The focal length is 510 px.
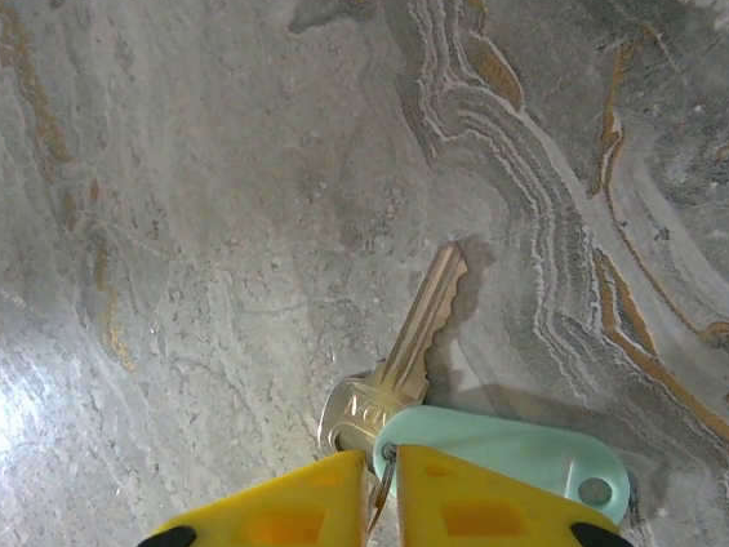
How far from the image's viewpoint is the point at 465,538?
0.06 meters

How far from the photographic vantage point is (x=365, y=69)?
10.2 cm

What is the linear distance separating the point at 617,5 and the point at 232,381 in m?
0.11

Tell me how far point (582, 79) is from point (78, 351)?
0.433ft

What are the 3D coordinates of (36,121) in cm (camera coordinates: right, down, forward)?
(-8.2, -3.8, 12.8)

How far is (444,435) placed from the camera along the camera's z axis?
9.9 centimetres

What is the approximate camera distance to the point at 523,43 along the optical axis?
3.64 inches

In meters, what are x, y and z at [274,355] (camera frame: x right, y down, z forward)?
(-0.020, 0.018, 0.113)

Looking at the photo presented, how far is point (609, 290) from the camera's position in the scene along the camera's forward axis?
0.300 feet

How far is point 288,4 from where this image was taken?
0.10 metres

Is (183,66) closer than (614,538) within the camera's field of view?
No

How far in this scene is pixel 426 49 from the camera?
9.8 cm

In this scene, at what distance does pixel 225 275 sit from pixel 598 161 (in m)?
0.08

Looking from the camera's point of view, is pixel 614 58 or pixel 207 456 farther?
pixel 207 456

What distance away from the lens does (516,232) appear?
9.6cm

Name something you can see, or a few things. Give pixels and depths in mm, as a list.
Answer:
- pale metal key (408,354): 104 mm
- teal-green tag (518,452): 96 mm

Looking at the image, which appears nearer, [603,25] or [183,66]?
[603,25]

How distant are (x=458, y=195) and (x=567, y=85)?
2.8cm
